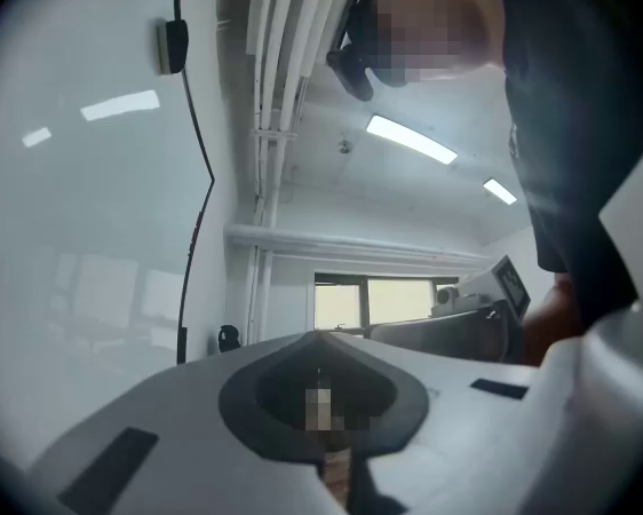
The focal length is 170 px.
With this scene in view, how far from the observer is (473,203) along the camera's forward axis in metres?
3.122

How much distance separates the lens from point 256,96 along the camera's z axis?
1.011 metres

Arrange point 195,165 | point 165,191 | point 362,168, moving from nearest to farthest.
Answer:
point 165,191
point 195,165
point 362,168

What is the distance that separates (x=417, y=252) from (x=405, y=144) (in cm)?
157.8

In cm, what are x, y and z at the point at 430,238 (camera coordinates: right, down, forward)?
(219.6, -36.2, 313.8)

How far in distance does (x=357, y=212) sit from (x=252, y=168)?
179.4 centimetres

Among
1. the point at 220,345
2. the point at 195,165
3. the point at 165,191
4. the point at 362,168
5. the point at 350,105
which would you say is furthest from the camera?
the point at 362,168

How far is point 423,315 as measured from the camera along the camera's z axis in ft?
10.315

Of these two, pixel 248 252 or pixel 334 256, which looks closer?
pixel 248 252

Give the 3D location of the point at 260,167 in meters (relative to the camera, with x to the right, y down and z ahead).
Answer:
(-0.705, -1.033, 1.778)

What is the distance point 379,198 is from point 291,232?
6.770 ft

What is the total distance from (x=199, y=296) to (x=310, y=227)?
167.4cm

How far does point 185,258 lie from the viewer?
48.1 centimetres

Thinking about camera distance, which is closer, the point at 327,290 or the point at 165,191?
the point at 165,191

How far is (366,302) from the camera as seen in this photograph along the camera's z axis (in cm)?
285.3

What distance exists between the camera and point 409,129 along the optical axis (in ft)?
4.628

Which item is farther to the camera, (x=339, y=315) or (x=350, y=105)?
(x=339, y=315)

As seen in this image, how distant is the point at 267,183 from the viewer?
2.129 metres

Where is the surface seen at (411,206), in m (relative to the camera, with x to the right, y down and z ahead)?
(1.890, -1.055, 3.309)

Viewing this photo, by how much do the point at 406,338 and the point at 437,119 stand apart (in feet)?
9.414

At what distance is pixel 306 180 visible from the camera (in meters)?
2.688

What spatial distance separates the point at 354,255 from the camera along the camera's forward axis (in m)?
2.685

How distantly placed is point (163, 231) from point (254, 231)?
1554 mm
